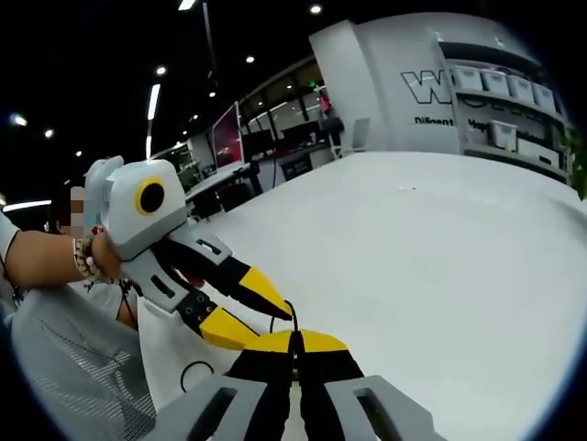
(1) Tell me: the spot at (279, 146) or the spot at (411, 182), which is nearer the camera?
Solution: The spot at (411, 182).
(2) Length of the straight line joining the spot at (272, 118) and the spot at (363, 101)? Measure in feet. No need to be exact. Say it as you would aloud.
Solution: Eight feet.
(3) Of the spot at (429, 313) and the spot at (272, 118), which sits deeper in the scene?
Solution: The spot at (272, 118).
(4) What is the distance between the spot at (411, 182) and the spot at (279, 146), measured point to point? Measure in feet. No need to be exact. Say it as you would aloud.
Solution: Eight feet.
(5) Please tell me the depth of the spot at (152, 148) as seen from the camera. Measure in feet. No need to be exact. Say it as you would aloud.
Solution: Twelve feet.
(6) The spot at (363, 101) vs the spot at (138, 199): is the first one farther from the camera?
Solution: Yes.
